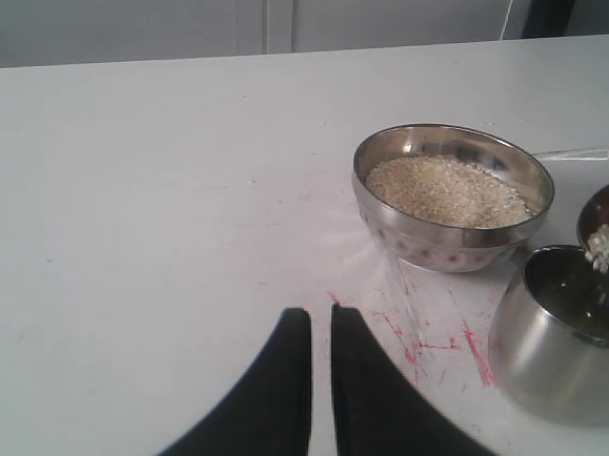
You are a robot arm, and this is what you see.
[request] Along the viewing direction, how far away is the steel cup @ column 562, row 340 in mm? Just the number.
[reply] 288
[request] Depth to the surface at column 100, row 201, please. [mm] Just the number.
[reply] 485
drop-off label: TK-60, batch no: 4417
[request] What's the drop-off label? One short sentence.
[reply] The drop-off label is TK-60.
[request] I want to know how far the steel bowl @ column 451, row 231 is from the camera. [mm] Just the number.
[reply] 365
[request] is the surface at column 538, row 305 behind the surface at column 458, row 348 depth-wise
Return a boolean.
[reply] False
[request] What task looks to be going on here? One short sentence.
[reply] It looks like pale contents are being poured or moved between metal containers.
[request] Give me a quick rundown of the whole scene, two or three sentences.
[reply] A mostly empty white tabletop with some reddish streaks on it. Shiny metal containers are grouped on the right side, one of them holding a pale, grain-like material. Dark gripper fingers come in from the bottom edge.
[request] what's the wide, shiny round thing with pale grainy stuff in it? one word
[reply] Bowl
